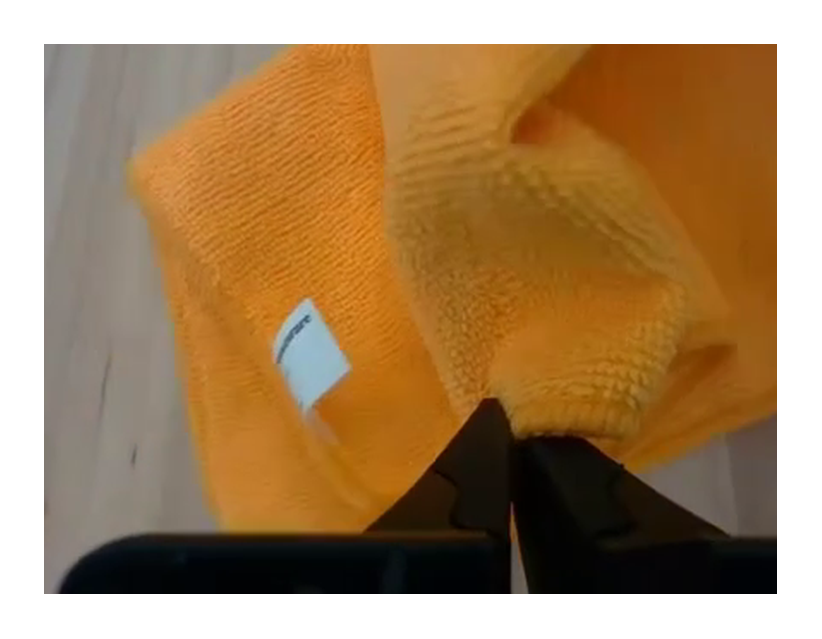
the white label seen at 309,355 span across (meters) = 0.015
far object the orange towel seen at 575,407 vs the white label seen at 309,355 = white label
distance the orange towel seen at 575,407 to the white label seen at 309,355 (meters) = 0.072
